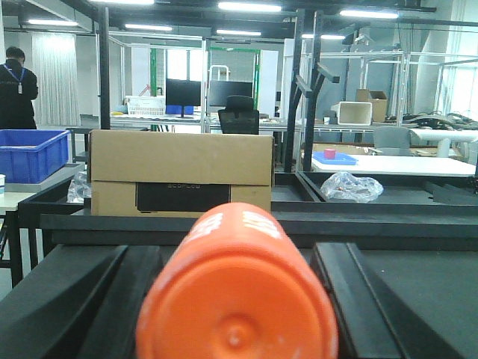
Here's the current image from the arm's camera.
Prompt: Which of the blue plastic crate @ (342, 158) and the orange can is the camera farther from? Answer in a sentence.
Response: I'd go with the blue plastic crate.

Prompt: Give me the depth of the white worktable @ (369, 164). Answer in a sentence.
Response: The depth is 2.12 metres.

Prompt: Hey, how wide's the cardboard box @ (146, 173)? Tell me briefly.
Response: 0.21 metres wide.

Prompt: Before I go further, how long is the cardboard box @ (146, 173)? Answer in a sentence.
Response: I'd say 0.45 metres.

